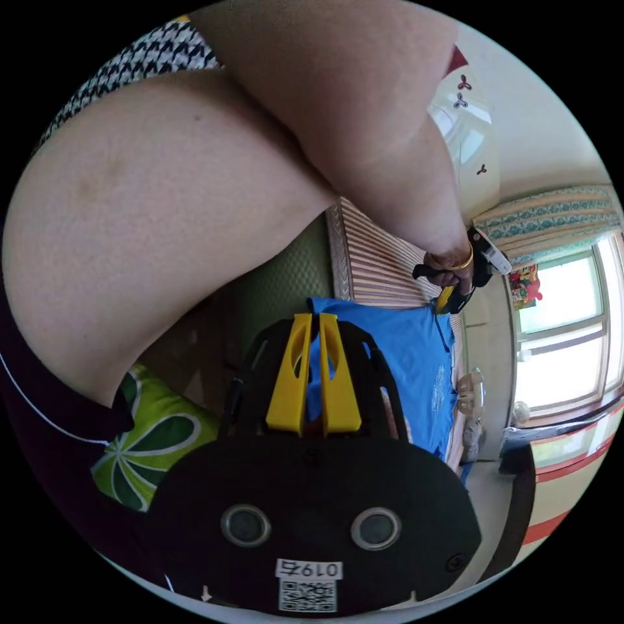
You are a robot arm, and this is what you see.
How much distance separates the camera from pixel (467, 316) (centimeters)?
187.2 centimeters
